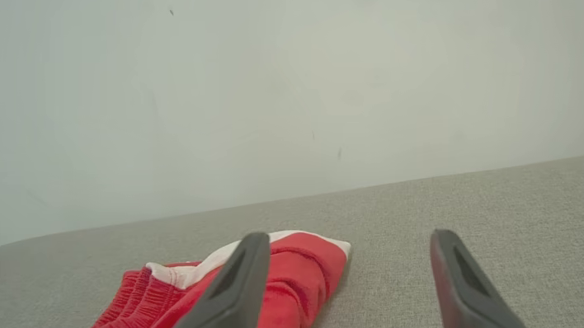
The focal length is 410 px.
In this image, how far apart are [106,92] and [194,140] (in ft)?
0.498

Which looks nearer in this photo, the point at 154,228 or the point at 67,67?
the point at 154,228

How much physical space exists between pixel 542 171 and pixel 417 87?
230 millimetres

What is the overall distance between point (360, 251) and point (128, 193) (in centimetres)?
55.4

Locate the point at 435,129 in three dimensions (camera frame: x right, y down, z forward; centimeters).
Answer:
(20.9, -5.3, 58.0)

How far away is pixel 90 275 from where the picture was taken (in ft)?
1.417

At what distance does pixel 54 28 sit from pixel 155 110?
0.184 m

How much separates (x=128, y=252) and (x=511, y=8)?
54.8cm

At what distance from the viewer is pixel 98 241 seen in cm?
53.0

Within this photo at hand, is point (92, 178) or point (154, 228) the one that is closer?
point (154, 228)

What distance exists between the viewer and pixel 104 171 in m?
0.763

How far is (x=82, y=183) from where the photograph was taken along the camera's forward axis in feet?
2.573

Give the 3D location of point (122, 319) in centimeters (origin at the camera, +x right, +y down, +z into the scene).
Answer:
(-10.4, 9.6, 25.4)

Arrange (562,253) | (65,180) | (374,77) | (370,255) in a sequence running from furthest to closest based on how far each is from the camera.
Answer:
1. (65,180)
2. (374,77)
3. (370,255)
4. (562,253)

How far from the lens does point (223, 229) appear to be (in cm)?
45.7

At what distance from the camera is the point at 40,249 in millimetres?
563

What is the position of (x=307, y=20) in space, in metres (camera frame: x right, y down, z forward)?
(0.024, -0.194, 0.588)

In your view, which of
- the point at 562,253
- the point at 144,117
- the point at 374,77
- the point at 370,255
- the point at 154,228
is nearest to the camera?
the point at 562,253

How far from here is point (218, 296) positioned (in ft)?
0.288

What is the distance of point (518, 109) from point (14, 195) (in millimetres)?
894

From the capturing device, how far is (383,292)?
26.9cm

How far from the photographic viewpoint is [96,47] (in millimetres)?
692

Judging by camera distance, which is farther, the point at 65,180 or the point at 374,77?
the point at 65,180
